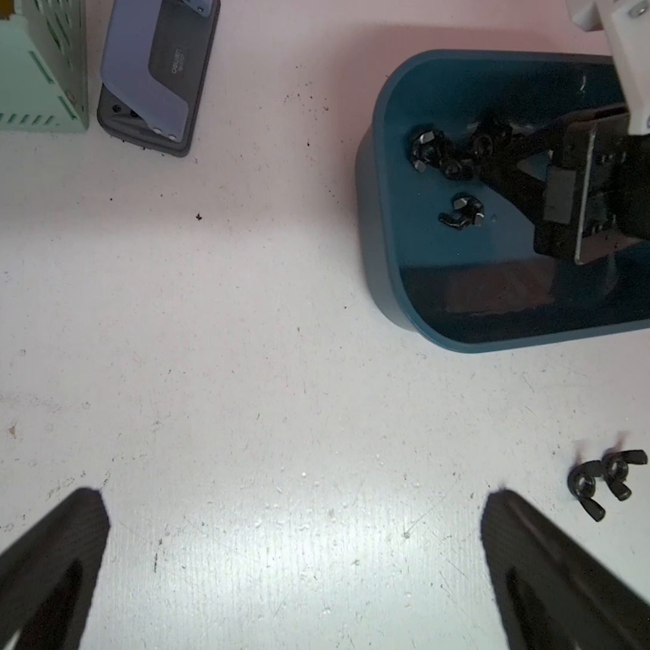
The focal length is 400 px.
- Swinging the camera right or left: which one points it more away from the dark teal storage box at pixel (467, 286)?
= left
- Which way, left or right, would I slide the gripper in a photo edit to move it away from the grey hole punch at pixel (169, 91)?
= right
